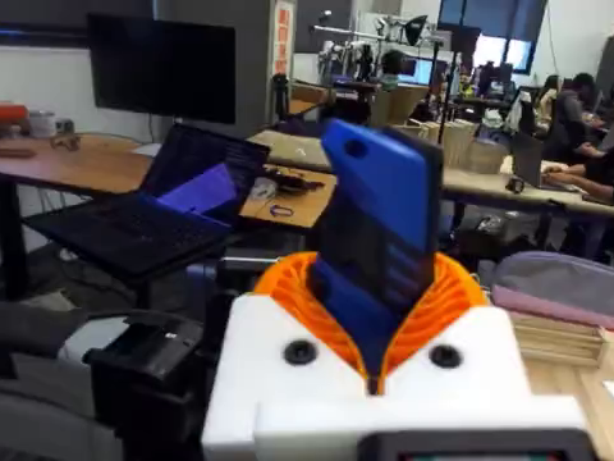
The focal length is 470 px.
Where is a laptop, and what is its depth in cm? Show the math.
Location: (140, 231)
Opposite edges: (80, 256), (260, 145)
Size in pixels = √((260 - 80)² + (256 - 145)²) = 211 px
Physical size ≈ 41.5 cm
Depth = focal length · physical size / size in pixels = 470 · 41.5 / 211 = 92.4 cm
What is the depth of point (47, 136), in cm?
177.8
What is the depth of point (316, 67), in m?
4.29
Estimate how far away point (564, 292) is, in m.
0.77
